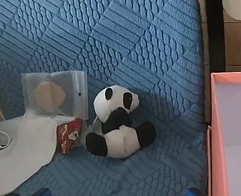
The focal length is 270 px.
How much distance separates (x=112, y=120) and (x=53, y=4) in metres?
0.187

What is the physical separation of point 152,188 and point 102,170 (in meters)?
0.082

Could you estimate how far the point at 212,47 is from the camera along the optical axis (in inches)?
12.93

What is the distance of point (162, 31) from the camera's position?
34.4cm

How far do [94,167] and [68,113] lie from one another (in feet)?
0.344

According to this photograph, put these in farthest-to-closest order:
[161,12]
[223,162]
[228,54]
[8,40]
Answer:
1. [228,54]
2. [8,40]
3. [161,12]
4. [223,162]

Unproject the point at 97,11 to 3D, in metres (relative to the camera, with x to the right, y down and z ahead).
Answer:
(-0.030, -0.117, 0.358)

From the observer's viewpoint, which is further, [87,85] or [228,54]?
[228,54]

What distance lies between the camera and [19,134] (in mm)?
454

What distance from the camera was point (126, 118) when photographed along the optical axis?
0.382 m

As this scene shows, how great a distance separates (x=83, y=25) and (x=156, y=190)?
243 mm

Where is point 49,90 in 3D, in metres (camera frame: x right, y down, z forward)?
(-0.115, -0.014, 0.433)

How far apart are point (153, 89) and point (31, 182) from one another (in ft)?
0.750

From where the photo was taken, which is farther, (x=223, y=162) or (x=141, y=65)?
(x=141, y=65)

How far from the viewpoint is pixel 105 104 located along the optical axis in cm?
37.8

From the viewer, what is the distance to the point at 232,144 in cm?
37.0

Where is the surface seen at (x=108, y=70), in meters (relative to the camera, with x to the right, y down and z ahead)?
(-0.018, -0.041, 0.409)

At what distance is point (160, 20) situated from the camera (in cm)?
33.7

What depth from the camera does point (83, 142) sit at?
42.5cm

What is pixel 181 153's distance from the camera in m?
0.377

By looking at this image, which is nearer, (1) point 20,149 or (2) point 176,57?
(2) point 176,57

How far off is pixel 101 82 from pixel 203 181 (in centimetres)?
21.2

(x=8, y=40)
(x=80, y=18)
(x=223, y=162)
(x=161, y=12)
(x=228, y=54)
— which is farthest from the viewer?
(x=228, y=54)
